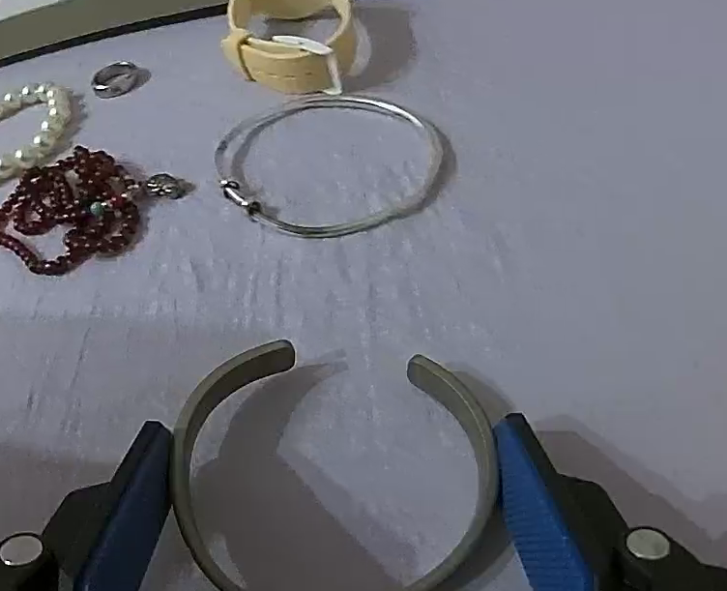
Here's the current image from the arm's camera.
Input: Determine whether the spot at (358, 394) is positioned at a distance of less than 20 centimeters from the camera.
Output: Yes.
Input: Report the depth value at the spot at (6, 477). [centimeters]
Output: 12.6 centimeters.
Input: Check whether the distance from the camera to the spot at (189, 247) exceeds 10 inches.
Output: No.
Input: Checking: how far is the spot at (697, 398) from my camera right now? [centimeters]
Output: 13.1 centimeters.
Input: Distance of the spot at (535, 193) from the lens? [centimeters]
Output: 17.7 centimeters.
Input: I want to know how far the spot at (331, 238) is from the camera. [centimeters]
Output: 16.9 centimeters.
